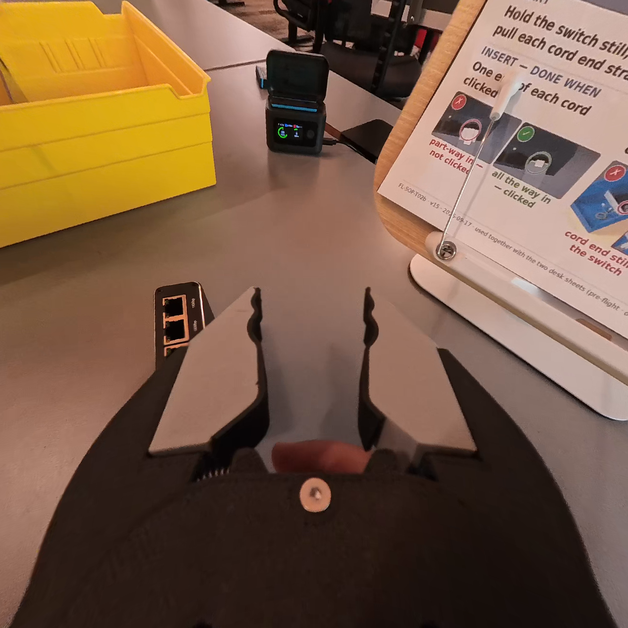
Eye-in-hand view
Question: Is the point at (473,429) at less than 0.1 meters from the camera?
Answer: yep

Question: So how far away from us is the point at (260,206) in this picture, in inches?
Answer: 12.0 inches

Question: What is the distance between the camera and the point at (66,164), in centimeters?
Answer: 21.4 centimeters

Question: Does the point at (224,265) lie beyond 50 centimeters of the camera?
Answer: nope

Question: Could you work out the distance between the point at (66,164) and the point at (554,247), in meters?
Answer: 0.355 meters

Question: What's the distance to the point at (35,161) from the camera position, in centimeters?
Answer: 20.1 centimeters

